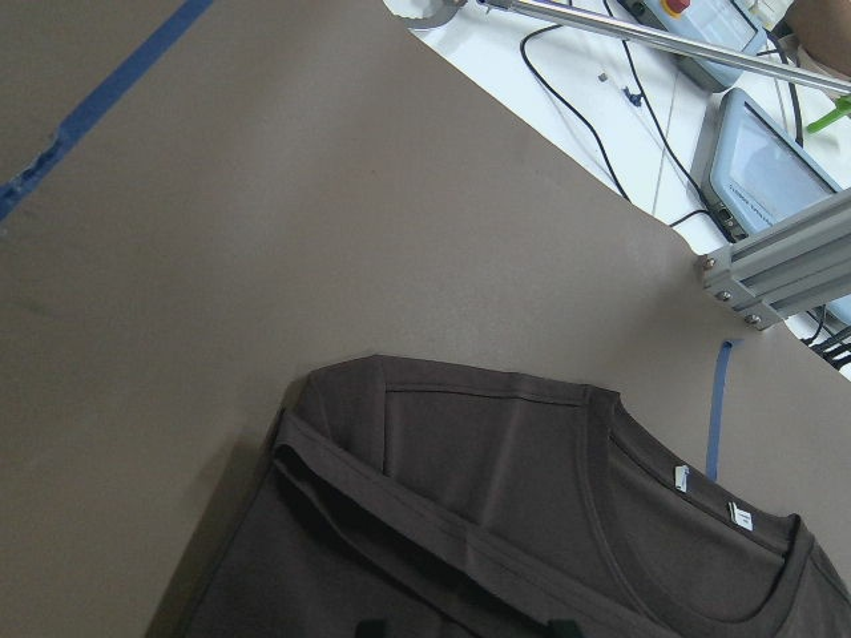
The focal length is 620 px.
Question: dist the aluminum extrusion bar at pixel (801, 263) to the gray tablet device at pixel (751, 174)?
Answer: 37 centimeters

